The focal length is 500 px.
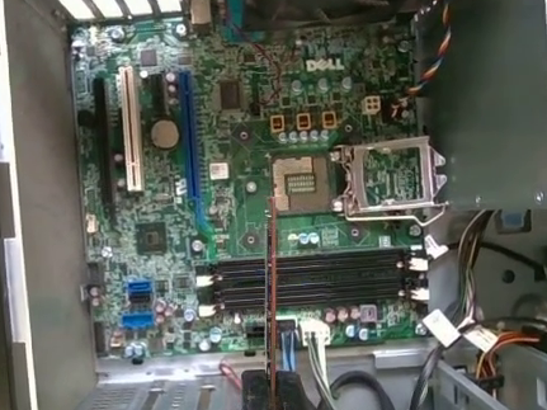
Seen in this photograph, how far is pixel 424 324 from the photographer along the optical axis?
0.34 meters

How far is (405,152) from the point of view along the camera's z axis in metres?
0.37

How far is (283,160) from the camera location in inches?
14.22

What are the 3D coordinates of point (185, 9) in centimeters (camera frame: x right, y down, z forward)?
(-6.2, -13.7, 35.6)

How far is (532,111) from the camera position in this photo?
0.803ft

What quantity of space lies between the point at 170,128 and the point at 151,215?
63mm

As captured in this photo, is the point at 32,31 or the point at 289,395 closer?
the point at 289,395

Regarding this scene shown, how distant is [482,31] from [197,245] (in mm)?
220

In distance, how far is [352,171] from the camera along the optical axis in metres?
0.36

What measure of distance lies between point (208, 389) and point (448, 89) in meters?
0.26

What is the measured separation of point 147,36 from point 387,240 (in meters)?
0.23

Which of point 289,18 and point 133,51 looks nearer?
point 289,18

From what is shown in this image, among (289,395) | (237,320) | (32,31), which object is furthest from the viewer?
(237,320)

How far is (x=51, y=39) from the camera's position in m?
0.33

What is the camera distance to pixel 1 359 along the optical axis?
200 millimetres

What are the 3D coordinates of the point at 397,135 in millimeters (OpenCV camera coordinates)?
(88, -49, 367)

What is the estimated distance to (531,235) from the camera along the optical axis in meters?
0.38

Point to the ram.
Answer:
(270, 284)
